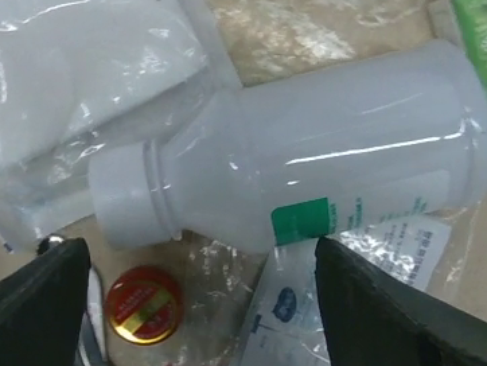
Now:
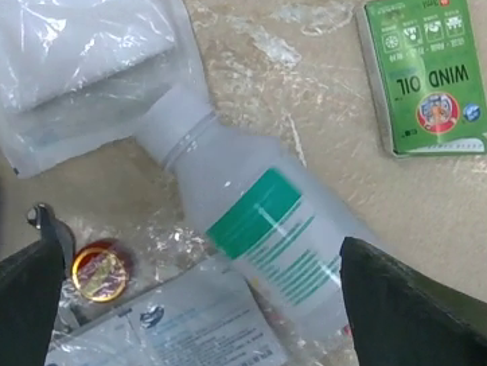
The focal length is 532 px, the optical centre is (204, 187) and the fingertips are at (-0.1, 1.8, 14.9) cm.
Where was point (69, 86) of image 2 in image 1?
[70, 134]
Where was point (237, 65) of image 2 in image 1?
[273, 66]
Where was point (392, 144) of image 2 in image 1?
out of view
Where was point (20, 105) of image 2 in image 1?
[5, 164]
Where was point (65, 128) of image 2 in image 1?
[69, 182]
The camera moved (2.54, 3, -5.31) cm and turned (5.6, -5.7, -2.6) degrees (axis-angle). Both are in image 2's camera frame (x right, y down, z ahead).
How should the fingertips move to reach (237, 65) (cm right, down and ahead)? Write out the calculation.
In image 1: (273, 66)
Lens distortion: small
Without the rotation = (273, 66) rotated by (-5.6, 5.7, 2.6) degrees = (330, 122)
Disparity in x = 330 - 237 = 93 px
Pixels from centre = 330 - 204 = 126 px
Depth = (focal length · move right - pixels from centre · move ahead) / disparity = (532 · 2.54 - 126 · (-5.31)) / 93 = (1351.28 - (-669.06)) / 93 = 2020.34 / 93 = 21.7 cm
Right of the camera = (x - centre x) · depth / focal length = (237 - 204) · 21.7 / 532 = 1.3 cm
Down from the camera = (y - centre y) · depth / focal length = (65 - 187) · 21.7 / 532 = -5.0 cm
Offset = (right, down, depth) - fingertips = (1.3, -5.0, 21.7) - (-0.1, 1.8, 14.9) = (1.4, -6.8, 6.8) cm
Would the fingertips close on that exact spot? no
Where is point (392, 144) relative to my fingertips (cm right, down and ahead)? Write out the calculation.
In image 1: out of view, so can't triangulate
Depth by eye ≈ 19.7 cm
Right of the camera = (x - centre x) · depth / focal length = (392 - 204) · 19.7 / 532 = 7.0 cm
Down from the camera = (y - centre y) · depth / focal length = (144 - 187) · 19.7 / 532 = -1.6 cm
Offset = (right, down, depth) - fingertips = (7.0, -1.6, 19.7) - (-0.1, 1.8, 14.9) = (7.1, -3.4, 4.8) cm
Would the fingertips close on that exact spot? no
